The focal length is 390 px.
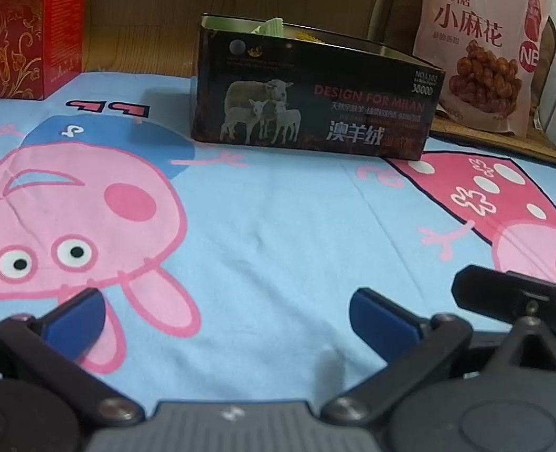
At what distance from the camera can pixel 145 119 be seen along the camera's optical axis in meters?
0.29

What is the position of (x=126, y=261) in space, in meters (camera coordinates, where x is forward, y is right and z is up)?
(0.170, -0.069, -0.017)

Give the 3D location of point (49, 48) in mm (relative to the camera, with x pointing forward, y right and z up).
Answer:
(282, -205, 161)

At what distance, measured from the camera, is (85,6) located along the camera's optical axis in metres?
0.36

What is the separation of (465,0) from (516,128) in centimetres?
19.9

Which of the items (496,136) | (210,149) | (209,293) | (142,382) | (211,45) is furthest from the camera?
(496,136)

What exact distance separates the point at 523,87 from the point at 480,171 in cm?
20.3

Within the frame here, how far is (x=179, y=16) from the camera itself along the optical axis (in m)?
0.40

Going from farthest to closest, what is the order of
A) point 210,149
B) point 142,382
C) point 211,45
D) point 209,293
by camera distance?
point 210,149 > point 211,45 > point 209,293 > point 142,382

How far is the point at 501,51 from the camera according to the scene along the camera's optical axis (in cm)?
40.2

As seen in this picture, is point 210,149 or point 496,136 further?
point 496,136

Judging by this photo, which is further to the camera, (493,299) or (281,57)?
(281,57)

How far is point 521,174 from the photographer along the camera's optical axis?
369mm

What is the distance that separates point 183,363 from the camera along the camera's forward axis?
137mm

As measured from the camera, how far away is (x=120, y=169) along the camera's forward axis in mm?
227

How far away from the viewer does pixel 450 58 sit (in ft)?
1.36

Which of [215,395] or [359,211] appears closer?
[215,395]

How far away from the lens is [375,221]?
239 millimetres

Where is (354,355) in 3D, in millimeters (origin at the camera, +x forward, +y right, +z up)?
(157, 33, -54)

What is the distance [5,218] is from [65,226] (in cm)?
3.7

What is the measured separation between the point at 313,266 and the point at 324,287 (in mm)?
14

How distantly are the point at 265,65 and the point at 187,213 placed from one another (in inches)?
4.76

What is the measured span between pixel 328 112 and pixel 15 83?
0.938 ft
